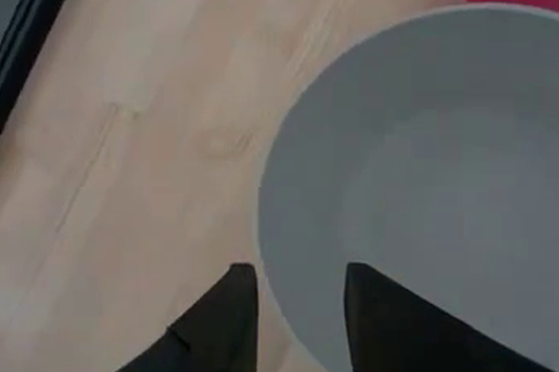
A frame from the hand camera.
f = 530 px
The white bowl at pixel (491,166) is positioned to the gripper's right.
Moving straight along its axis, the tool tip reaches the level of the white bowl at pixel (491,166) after 139mm.
